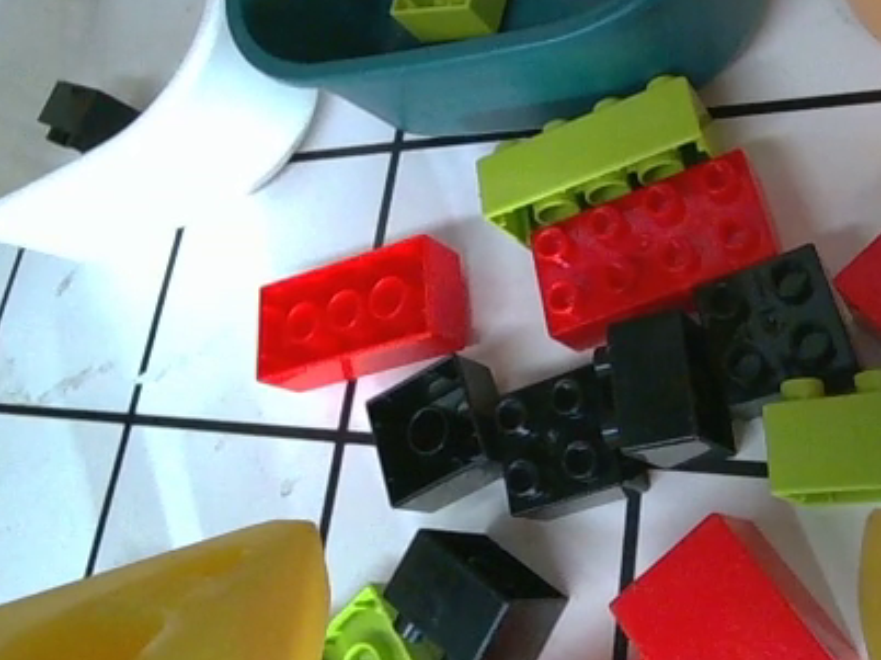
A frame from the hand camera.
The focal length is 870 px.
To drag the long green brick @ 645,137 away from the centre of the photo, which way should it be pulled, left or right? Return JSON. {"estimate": "right"}
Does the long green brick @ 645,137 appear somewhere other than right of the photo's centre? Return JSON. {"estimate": "no"}
